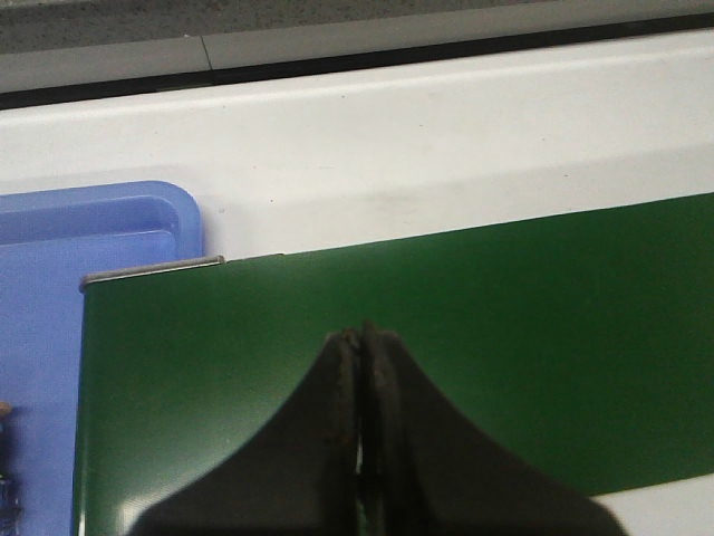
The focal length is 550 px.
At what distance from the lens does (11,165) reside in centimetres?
37.7

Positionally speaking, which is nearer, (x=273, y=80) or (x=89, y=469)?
(x=89, y=469)

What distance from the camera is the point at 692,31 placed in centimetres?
44.3

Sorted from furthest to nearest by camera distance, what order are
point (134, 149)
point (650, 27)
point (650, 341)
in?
point (650, 27) > point (134, 149) > point (650, 341)

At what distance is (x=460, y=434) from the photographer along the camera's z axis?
0.237 ft

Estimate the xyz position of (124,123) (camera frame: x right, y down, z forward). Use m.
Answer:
(-0.166, -0.087, 0.394)

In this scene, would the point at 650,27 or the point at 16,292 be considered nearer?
the point at 16,292

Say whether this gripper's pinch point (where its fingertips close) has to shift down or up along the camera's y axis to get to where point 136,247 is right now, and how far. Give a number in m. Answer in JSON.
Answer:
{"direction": "up", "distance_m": 0.032}

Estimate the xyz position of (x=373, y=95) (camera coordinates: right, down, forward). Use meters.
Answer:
(0.012, -0.112, 0.410)

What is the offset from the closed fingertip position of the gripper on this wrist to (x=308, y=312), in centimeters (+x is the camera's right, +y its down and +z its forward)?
(-2.5, 0.1, 16.5)

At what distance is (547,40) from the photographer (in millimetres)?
427

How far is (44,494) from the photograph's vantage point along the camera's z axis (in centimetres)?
30.1

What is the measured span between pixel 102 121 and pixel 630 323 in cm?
36.3

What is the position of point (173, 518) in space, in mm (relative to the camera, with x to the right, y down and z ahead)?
(-17, 25, 51)

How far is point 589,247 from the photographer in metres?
0.300

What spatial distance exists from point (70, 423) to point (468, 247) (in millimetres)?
245

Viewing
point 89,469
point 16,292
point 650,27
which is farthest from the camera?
point 650,27

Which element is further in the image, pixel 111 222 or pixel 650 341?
pixel 111 222

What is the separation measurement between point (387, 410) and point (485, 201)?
31.3cm

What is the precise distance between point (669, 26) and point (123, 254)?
0.443 metres

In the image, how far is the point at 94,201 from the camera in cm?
34.1

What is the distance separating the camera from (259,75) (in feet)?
1.351

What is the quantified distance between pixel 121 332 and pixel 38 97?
0.224 meters

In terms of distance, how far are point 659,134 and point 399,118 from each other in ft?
0.613

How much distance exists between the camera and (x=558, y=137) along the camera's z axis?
15.61 inches

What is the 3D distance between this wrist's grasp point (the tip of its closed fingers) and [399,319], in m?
0.167

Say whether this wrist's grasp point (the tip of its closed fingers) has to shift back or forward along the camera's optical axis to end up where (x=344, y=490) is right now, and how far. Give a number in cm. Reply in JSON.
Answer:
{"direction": "back", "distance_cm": 5.8}
